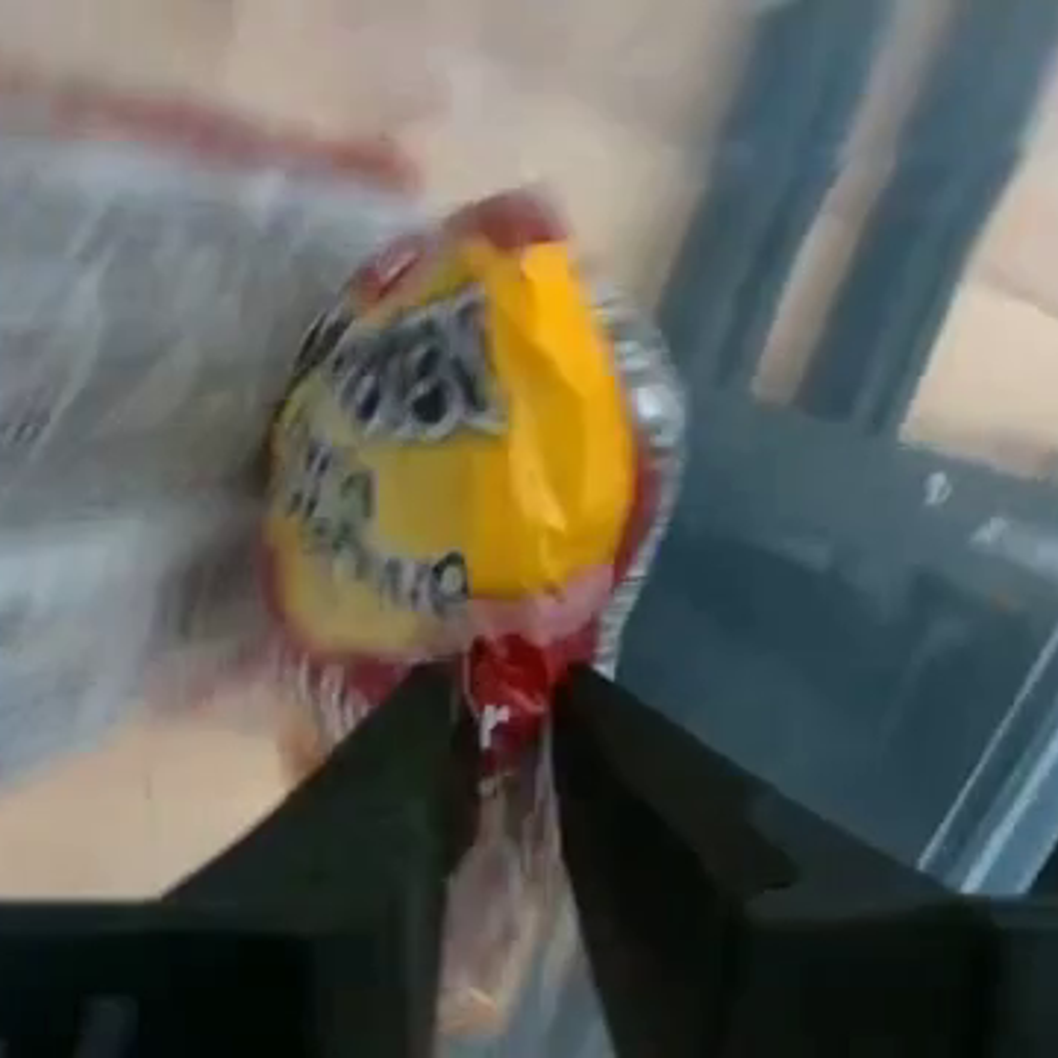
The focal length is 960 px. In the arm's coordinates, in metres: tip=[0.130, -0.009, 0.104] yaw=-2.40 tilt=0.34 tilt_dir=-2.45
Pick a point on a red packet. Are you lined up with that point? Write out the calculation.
Red packet: at (456, 468)
Where the gripper would land: (292, 432)
Error right in the image ~ -0.006 m (measured parallel to the ground, though from here the point appears right of the landing spot)
Error up in the image ~ 0.027 m (measured parallel to the ground, though from here the point appears below the landing spot)
Image right, in the arm's axes = (cos(yaw), sin(yaw)) = (cos(-2.40), sin(-2.40)) = (-0.737, -0.675)
Image up, in the arm's axes = (-sin(yaw), cos(yaw)) = (0.675, -0.737)
Move = error right * image right + error up * image up = -0.006 * (-0.737, -0.675) + 0.027 * (0.675, -0.737) = (0.023, -0.016) m
New position = tip + move = (0.130, -0.009) + (0.023, -0.016) = (0.153, -0.025) m
Length of the move = sqrt(0.023**2 + (-0.016)**2) = 0.028 m
Lined up (within 0.02 m)? 0.028 >= 0.02, so no
